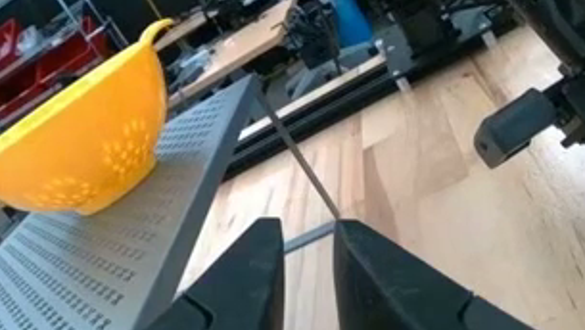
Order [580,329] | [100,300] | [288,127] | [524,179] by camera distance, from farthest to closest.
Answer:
[288,127] > [524,179] > [580,329] > [100,300]

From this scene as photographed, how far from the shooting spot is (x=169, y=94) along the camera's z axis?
2206 millimetres

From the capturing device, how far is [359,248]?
93mm

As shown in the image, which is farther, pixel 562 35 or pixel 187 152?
pixel 187 152

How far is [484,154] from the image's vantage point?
1.093ft

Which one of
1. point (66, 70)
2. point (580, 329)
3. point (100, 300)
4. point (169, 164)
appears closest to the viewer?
point (100, 300)

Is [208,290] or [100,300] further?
[100,300]

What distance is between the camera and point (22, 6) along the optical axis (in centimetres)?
490.3

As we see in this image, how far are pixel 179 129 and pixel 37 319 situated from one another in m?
0.206

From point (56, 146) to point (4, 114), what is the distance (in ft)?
17.686

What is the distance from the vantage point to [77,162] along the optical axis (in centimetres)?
35.7

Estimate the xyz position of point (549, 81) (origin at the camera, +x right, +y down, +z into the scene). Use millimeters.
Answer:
(227, -75, 563)

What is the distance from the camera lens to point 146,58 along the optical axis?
382mm

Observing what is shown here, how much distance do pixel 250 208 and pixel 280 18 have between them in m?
1.698

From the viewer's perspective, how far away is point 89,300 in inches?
10.74

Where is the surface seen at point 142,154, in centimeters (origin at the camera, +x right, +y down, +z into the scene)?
(-9.7, -0.7, 39.4)

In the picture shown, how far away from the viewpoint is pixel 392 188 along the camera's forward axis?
1.810 ft

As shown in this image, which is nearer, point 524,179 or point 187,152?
point 187,152

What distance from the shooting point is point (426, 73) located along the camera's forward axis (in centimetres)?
74.5

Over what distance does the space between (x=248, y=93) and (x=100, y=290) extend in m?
0.223

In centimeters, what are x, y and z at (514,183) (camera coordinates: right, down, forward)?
(15.9, 1.3, 45.7)

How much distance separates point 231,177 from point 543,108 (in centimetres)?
56.2
